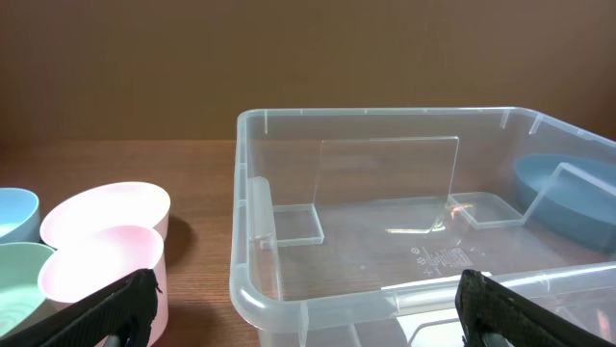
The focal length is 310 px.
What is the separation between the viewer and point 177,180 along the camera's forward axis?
18.54 inches

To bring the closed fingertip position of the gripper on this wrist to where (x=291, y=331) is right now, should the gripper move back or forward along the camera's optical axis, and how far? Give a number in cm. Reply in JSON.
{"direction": "forward", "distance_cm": 4.2}

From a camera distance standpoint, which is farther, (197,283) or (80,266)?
(197,283)

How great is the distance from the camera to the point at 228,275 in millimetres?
317

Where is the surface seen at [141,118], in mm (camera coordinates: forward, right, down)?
(569, -306, -103)

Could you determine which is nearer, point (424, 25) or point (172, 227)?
point (172, 227)

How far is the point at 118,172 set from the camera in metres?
0.486

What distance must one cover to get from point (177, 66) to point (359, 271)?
448mm

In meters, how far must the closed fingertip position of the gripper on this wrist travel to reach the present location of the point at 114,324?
0.051

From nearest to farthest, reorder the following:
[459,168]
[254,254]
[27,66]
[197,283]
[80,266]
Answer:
1. [254,254]
2. [80,266]
3. [197,283]
4. [459,168]
5. [27,66]

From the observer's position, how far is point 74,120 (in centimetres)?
55.9

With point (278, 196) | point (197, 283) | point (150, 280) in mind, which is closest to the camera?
point (150, 280)

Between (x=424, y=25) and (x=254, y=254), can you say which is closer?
(x=254, y=254)

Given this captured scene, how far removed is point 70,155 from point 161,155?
148mm

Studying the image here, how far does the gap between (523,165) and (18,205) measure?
2.052 feet

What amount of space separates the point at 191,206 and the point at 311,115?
0.203 meters

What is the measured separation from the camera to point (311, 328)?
13.9 cm

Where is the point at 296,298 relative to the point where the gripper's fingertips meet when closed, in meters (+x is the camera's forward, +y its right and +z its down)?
(0.200, -0.010, 0.084)

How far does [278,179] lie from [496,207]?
1.011 feet

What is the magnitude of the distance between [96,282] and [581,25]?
2.732 feet

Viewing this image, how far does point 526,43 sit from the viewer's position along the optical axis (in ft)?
1.895

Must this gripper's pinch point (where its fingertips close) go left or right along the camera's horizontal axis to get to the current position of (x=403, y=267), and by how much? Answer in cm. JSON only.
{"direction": "right", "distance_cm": 10.3}

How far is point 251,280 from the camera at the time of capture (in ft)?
0.497

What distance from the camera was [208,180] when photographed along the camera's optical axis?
1.558ft

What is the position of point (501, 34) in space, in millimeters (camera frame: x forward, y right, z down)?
(564, 352, -255)

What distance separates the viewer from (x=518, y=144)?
1.380 feet

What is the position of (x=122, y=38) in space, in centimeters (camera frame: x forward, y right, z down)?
(50.0, -30.1, -22.0)
